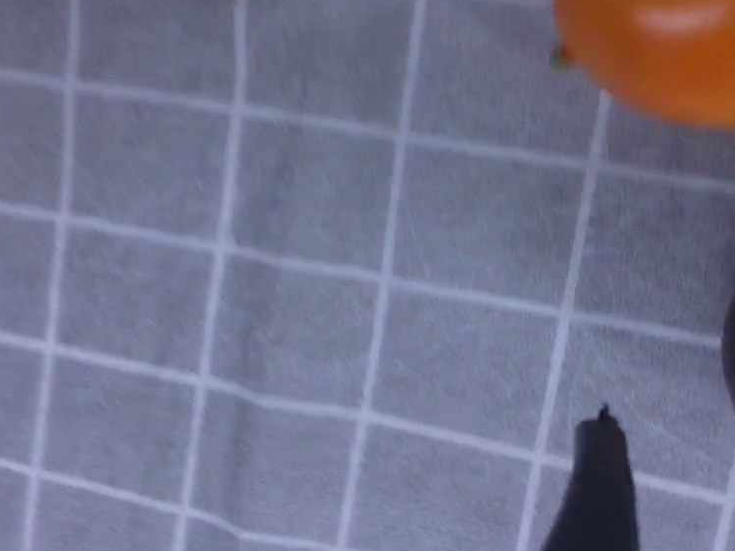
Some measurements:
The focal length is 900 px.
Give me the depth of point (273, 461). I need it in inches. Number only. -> 10.3
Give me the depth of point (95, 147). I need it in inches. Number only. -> 10.8
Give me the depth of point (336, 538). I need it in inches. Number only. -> 10.1
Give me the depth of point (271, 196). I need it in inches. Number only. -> 10.0
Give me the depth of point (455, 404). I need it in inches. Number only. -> 9.5
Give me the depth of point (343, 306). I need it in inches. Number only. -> 9.8
